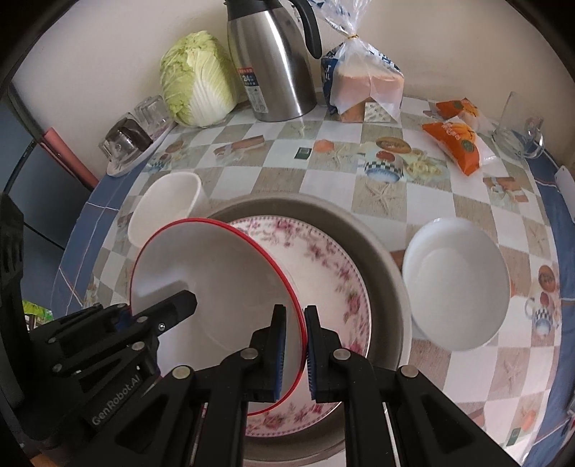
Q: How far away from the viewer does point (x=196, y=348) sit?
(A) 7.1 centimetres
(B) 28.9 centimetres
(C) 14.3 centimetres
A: (C) 14.3 centimetres
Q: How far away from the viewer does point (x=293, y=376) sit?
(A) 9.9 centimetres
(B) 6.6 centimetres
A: (A) 9.9 centimetres
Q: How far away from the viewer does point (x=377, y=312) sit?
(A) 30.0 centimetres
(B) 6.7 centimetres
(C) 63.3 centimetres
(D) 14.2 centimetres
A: (D) 14.2 centimetres
